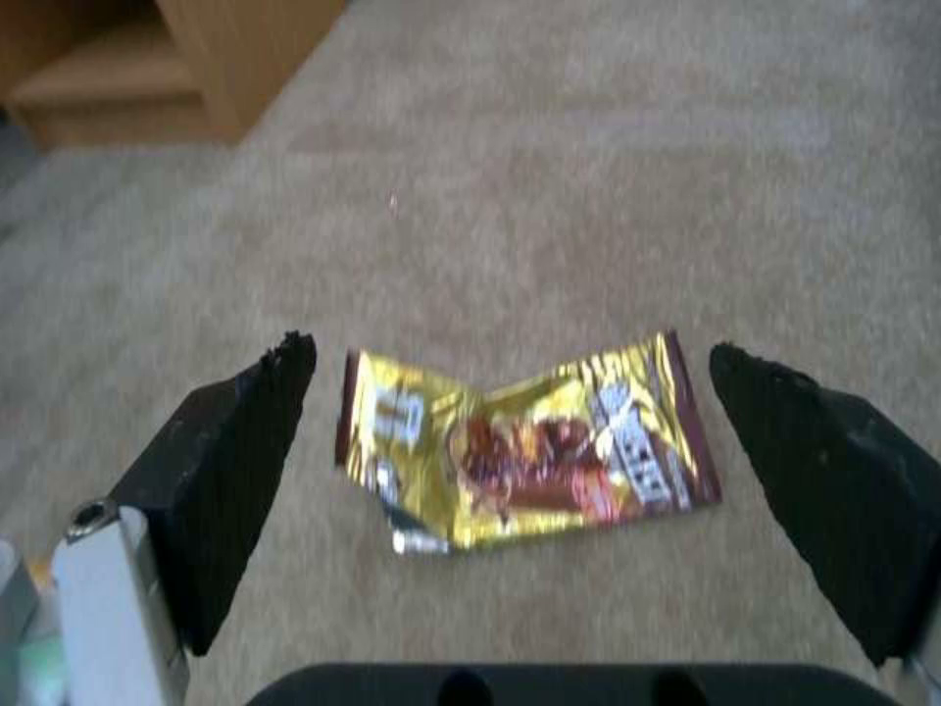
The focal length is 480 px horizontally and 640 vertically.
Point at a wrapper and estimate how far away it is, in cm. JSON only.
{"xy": [520, 452], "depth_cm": 27.0}
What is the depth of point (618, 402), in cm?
26.7
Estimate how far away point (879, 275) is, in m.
0.294
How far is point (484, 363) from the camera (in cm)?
32.5
